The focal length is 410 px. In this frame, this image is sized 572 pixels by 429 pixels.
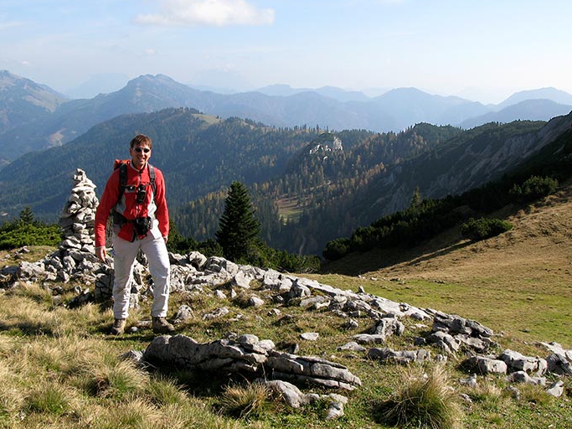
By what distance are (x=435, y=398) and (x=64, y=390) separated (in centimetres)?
543

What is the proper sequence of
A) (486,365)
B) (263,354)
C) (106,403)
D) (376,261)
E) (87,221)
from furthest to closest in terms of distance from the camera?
1. (376,261)
2. (87,221)
3. (486,365)
4. (263,354)
5. (106,403)

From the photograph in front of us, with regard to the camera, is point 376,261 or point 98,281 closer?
point 98,281

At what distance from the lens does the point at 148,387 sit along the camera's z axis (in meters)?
6.20

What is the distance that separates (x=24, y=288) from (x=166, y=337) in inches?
344

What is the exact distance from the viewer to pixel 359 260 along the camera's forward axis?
49736mm

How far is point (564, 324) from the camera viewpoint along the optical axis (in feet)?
64.1

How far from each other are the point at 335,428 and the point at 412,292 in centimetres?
2123

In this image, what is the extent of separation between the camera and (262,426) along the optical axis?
553 centimetres

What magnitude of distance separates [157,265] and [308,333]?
12.9ft

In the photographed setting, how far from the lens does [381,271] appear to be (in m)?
38.6

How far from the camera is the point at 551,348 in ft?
41.5

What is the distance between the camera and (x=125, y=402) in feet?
19.2

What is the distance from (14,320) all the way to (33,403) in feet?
18.4

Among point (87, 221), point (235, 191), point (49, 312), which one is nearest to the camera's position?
point (49, 312)

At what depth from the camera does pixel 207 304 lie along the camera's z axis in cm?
1189

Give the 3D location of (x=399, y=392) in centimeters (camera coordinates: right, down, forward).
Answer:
(176, 277, 647)

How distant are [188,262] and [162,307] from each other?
861 cm

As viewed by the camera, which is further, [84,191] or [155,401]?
[84,191]

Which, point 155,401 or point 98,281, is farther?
point 98,281

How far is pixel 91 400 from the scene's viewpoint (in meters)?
5.80

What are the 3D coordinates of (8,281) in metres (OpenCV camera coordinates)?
(-10.49, 2.56, 14.82)

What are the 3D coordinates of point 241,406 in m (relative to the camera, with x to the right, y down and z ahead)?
(-0.67, 2.87, 6.05)
